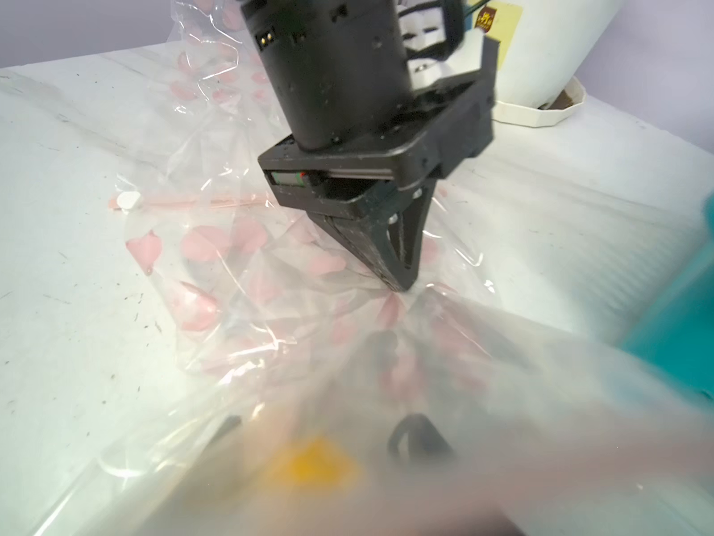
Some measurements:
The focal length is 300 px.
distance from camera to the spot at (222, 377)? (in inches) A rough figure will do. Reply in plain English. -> Around 6 in.
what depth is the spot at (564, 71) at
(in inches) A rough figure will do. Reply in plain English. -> Depth: 13 in.
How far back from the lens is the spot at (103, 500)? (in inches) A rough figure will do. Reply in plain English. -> That's 5 in.
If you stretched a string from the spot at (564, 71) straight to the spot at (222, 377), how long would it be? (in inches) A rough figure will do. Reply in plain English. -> Around 16 in.
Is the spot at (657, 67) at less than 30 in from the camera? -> Yes
